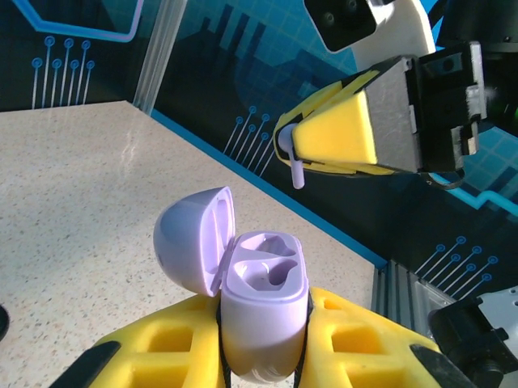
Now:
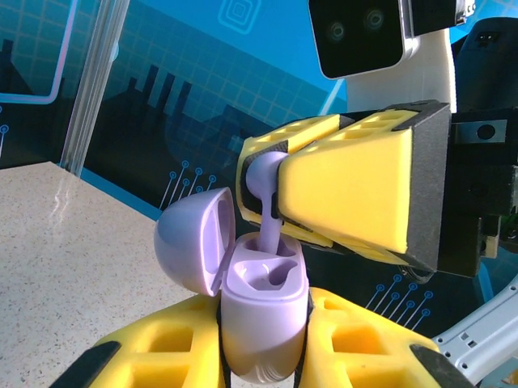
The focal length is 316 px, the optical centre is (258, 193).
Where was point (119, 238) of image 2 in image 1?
[191, 176]
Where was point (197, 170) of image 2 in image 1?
[263, 117]
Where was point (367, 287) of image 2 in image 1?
[425, 246]
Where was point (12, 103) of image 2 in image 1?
[98, 40]
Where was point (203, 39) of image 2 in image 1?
out of view
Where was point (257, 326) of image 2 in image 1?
moved
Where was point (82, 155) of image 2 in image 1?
[153, 96]
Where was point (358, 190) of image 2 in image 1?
moved
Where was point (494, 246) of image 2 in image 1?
moved
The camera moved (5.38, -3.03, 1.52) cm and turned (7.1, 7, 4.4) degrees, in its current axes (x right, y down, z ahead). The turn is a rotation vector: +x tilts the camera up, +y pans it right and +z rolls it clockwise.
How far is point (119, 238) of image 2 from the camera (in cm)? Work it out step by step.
In image 1: (191, 176)
Lens distortion: small
Without the rotation = (191, 176) rotated by (-7.1, -7, -4.4) degrees = (150, 222)
Disparity in x = 150 − 119 = 31 px
Pixels from centre = 150 − 258 = -108 px
Depth = (focal length × move right − pixels from centre × move ahead) / disparity = (316 × 5.38 − (-108) × 1.52) / 31 = (1700.08 − (-164.16)) / 31 = 1864.24 / 31 = 60.1 cm
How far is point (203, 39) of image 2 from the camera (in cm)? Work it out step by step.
In image 1: out of view, so can't triangulate
Depth by eye ≈ 65.6 cm
